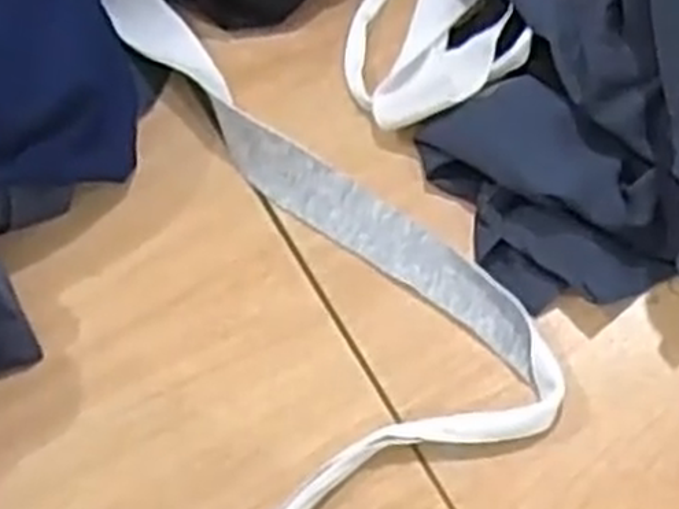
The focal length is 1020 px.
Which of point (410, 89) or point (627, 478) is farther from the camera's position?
point (410, 89)

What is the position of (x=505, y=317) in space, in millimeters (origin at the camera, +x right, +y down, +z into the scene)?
(72, 27, 440)

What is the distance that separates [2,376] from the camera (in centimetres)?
46.7

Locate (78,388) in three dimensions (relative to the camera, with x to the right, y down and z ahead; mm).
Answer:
(-112, 58, 460)

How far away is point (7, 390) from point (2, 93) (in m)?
0.128

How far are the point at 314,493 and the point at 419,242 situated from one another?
0.120m

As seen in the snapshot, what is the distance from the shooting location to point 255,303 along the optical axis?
0.469 metres

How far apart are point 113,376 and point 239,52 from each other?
0.175 m

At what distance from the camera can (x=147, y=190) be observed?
0.502 metres

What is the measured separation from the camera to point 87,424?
0.453m

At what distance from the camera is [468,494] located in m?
0.415

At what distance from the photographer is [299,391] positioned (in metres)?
0.445

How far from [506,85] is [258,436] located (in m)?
0.192

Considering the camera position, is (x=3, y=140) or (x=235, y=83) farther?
(x=235, y=83)

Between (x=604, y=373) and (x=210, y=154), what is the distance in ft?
0.705

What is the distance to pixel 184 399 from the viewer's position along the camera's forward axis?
453mm

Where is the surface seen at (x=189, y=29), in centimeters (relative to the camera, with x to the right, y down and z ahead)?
(-7.5, -11.4, 53.2)

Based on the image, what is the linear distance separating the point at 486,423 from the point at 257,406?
0.325ft

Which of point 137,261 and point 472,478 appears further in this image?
point 137,261

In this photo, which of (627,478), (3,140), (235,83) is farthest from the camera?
(235,83)

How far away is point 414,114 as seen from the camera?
0.474 meters

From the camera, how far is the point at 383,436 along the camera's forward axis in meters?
0.420

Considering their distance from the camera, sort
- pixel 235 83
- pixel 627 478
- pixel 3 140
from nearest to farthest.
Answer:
pixel 627 478 < pixel 3 140 < pixel 235 83
